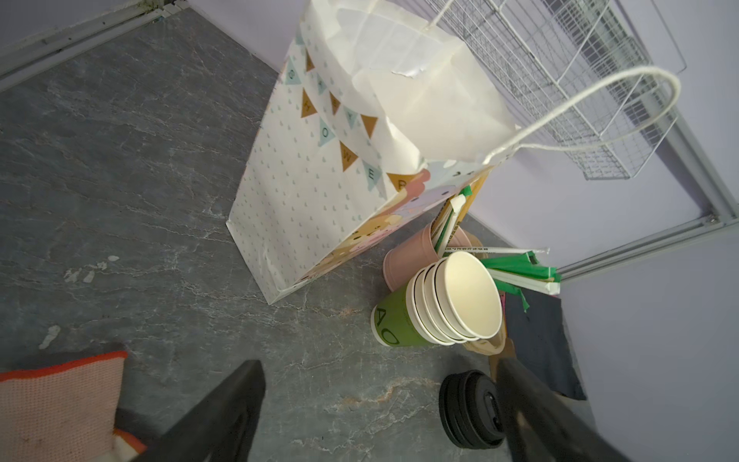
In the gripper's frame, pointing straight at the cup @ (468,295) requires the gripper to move down.
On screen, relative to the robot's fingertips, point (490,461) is lower.
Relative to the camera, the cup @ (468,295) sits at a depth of 299 millimeters.
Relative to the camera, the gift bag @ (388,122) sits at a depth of 122 millimeters.
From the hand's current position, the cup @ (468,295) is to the right.
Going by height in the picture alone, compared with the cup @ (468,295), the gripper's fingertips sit lower.
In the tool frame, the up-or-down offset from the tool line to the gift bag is 74 millimeters up.
